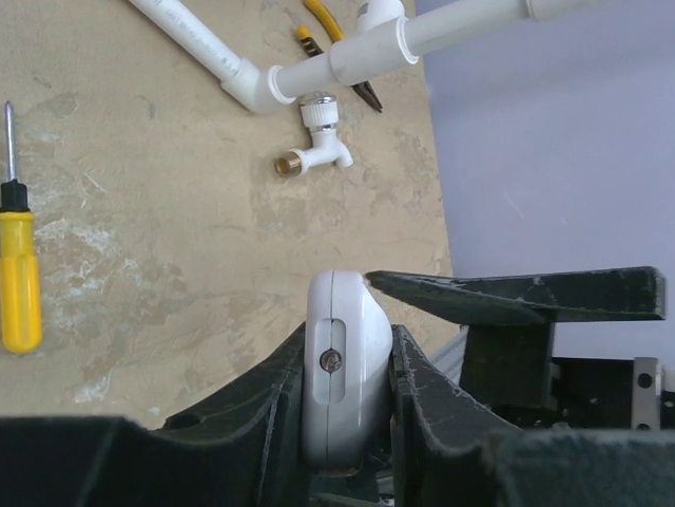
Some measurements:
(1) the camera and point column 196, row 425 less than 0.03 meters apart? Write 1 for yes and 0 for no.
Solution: 0
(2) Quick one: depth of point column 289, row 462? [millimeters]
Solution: Approximately 90 millimeters.
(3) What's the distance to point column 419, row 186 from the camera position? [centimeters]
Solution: Somewhere near 67.7 centimeters.
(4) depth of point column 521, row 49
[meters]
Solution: That's 0.674 meters.
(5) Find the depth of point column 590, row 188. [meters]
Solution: I'd say 0.645 meters.
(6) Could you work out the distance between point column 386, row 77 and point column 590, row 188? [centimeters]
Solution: That's roughly 34.3 centimeters.
